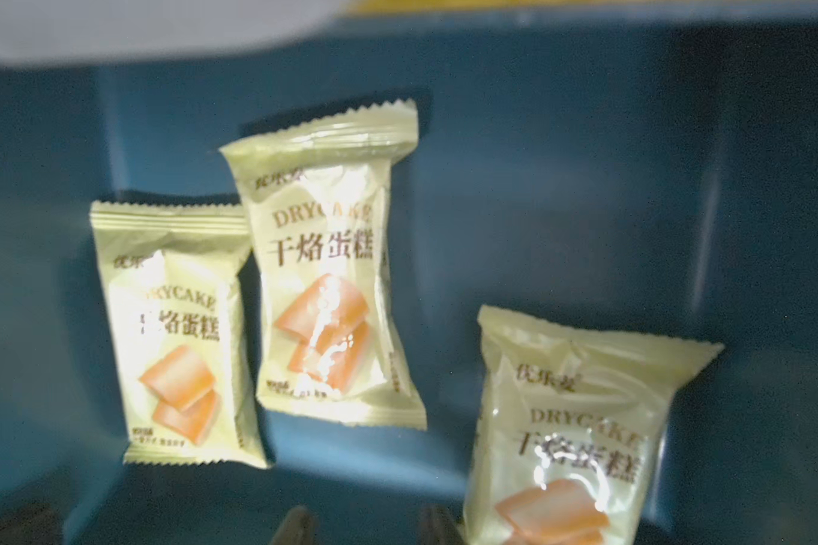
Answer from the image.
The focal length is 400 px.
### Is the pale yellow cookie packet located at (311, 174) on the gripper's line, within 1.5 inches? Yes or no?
no

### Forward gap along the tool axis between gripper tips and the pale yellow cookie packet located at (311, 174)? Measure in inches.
2.9 inches

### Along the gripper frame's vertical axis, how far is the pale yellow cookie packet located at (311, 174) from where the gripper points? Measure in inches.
2.2 inches up

